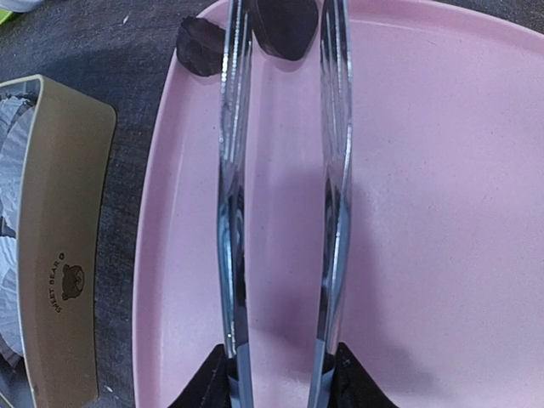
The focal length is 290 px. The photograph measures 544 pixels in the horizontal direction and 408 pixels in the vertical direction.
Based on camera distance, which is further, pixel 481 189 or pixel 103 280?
pixel 103 280

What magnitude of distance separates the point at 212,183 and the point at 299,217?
0.038 meters

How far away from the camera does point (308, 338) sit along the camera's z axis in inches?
4.20

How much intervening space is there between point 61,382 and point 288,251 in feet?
0.468

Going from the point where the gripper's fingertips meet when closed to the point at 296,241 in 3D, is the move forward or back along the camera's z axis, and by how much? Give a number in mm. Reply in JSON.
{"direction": "forward", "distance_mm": 18}

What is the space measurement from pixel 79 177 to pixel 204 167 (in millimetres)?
64

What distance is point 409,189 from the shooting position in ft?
0.333

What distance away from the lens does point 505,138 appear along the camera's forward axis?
93 millimetres

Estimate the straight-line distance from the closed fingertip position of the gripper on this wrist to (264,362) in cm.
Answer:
2.3

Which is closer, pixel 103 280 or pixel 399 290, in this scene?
pixel 399 290

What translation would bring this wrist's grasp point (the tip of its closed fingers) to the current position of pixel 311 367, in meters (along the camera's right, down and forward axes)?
(0.013, 0.014, 0.014)

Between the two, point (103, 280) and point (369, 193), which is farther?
point (103, 280)

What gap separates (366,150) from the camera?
105 millimetres

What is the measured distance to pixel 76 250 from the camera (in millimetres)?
119

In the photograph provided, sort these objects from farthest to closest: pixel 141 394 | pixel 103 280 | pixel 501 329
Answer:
pixel 103 280
pixel 141 394
pixel 501 329

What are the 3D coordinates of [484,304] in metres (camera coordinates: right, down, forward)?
(0.085, 0.042, 0.092)

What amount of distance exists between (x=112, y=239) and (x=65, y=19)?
19.0 cm

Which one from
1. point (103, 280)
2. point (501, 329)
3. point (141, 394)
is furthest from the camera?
point (103, 280)

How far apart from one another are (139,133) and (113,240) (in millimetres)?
56

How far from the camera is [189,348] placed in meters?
0.117

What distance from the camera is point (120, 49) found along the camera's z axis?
0.138 metres

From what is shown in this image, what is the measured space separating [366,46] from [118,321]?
0.180 metres

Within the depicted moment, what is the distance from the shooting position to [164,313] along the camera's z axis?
0.392 ft

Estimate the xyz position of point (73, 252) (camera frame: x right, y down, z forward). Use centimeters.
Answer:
(-10.0, 2.5, 11.6)

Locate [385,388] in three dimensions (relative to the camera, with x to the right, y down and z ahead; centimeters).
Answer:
(4.6, 7.9, 9.9)

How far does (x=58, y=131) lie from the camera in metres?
0.098

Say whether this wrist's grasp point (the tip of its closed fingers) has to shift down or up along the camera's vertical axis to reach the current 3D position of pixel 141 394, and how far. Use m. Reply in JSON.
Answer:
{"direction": "down", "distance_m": 0.041}
